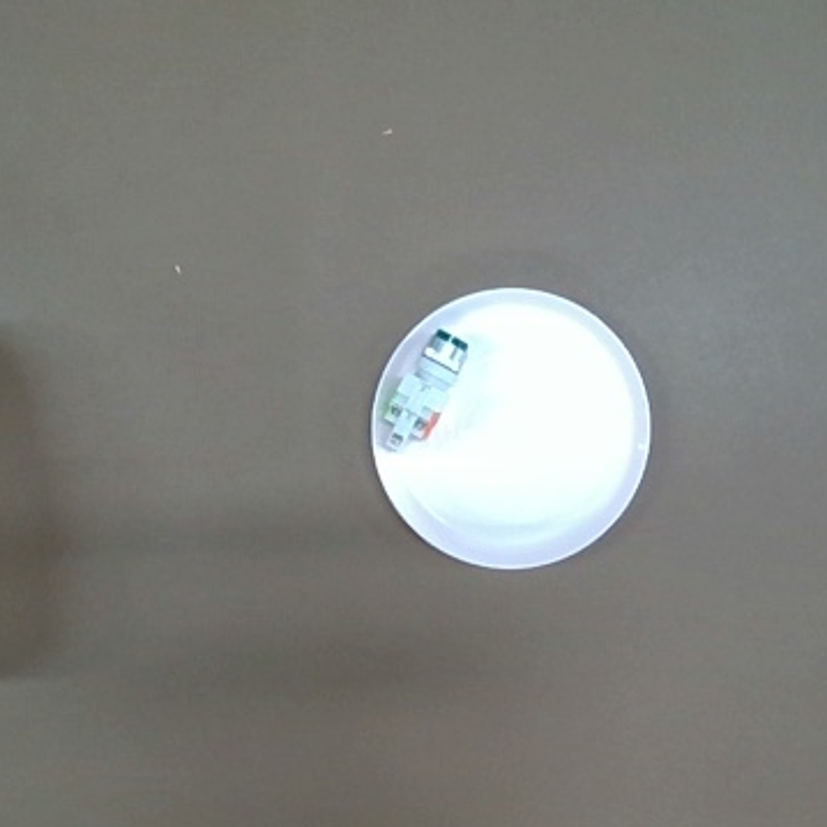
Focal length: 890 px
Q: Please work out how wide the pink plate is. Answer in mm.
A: The real-world width of the pink plate is close to 188 mm.
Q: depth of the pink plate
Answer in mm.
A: The z-distance from the camera to the pink plate is 614 mm.
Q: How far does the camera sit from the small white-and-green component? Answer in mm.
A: The small white-and-green component is at a depth of 578 mm.
